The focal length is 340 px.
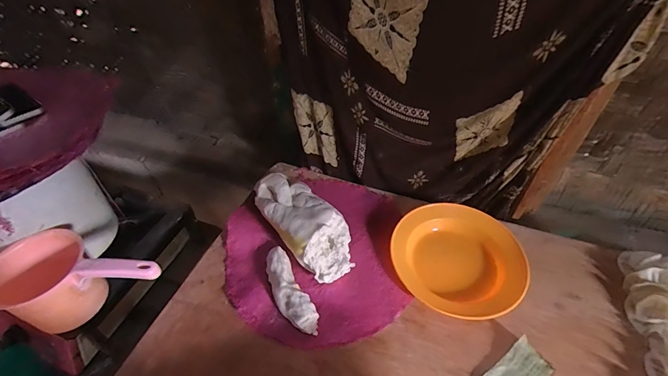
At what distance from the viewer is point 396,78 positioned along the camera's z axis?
22.55 inches

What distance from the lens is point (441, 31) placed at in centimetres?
50.8

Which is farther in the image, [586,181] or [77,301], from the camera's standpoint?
[586,181]

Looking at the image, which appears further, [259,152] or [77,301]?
[259,152]

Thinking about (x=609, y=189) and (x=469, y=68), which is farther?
(x=609, y=189)

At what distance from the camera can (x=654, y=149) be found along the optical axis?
0.66 meters

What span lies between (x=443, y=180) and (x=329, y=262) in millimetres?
298

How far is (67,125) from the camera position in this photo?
63.6cm

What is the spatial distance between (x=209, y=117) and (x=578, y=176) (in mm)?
1060

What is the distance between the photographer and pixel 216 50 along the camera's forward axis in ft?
2.90

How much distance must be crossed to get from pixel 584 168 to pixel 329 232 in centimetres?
57.9

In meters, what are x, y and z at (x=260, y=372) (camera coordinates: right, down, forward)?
(-0.104, 0.260, 0.485)

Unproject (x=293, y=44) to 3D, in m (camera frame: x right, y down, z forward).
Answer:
(-0.071, -0.252, 0.606)

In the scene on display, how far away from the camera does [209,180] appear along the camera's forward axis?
41.82 inches

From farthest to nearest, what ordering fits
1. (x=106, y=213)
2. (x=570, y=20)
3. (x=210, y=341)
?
(x=106, y=213) → (x=210, y=341) → (x=570, y=20)

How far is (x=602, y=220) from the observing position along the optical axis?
0.79 m

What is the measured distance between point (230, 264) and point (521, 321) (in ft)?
1.59

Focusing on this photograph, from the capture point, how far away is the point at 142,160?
1.10m

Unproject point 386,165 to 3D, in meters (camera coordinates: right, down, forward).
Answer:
(0.109, -0.046, 0.716)

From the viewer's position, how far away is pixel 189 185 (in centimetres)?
108.5

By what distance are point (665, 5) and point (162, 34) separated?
0.97 meters

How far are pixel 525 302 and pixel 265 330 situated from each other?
418 millimetres

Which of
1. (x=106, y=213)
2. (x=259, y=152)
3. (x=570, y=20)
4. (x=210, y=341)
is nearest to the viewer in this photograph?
(x=570, y=20)
